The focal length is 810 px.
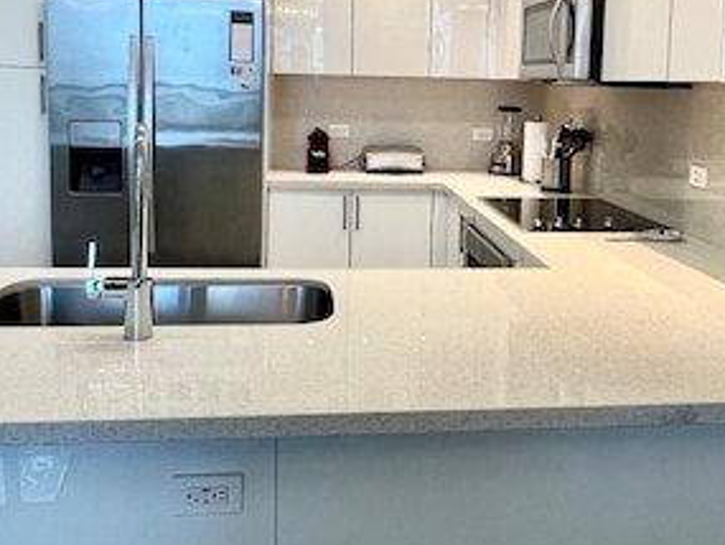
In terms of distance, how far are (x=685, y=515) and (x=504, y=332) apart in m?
0.45

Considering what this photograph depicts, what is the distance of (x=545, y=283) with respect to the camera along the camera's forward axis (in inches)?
76.3

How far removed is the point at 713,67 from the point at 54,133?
109 inches

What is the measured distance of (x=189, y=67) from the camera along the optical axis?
3.50 meters

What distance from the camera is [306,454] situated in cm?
137

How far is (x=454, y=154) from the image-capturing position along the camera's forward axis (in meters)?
4.39

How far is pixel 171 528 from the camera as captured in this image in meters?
1.39

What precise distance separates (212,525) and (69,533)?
0.72 feet

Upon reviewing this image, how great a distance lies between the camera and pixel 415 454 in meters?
1.38

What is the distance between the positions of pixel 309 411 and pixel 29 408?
393 mm

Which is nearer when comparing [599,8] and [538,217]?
[599,8]

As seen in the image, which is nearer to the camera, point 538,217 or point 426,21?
point 538,217

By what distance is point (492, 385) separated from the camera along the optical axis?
129cm

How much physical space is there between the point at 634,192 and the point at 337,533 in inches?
84.3

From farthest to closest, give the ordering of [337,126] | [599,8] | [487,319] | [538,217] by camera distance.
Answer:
[337,126] → [538,217] → [599,8] → [487,319]

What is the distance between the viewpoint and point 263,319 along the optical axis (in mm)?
2017

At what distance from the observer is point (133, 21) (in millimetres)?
3437

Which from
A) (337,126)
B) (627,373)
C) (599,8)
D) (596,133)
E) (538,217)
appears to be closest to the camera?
(627,373)

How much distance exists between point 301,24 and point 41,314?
2.36m

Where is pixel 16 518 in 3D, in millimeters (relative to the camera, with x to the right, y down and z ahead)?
(-538, 379, 1369)

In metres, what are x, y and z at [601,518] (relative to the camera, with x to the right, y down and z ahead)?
(0.42, 0.42, 1.43)

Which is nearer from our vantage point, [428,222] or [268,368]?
[268,368]

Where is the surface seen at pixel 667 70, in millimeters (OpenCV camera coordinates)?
(791, -523, 2003)
